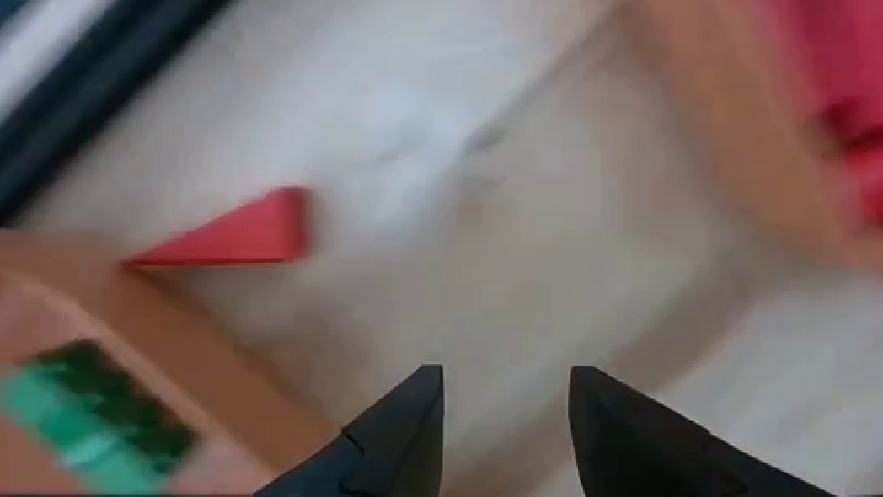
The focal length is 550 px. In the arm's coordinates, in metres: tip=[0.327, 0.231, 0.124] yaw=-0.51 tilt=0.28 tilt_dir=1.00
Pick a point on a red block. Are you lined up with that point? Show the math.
Red block: at (258, 235)
Going straight down, the gripper lands at: (480, 323)
Gap right in the picture ~ -0.078 m
Gap up in the picture ~ 0.034 m
Picture right, in the arm's axes = (cos(yaw), sin(yaw)) = (cos(-0.51), sin(-0.51)) = (0.873, -0.488)
Picture up, in the arm's axes = (-sin(yaw), cos(yaw)) = (0.488, 0.873)
Move = gap right * picture right + gap up * picture up = -0.078 * (0.873, -0.488) + 0.034 * (0.488, 0.873) = (-0.052, 0.068) m
Target = tip + move = (0.327, 0.231) + (-0.052, 0.068) = (0.275, 0.299) m
Distance to move = sqrt((-0.052)**2 + 0.068**2) = 0.086 m
Lined up (within 0.02 m)? 0.086 >= 0.02, so no
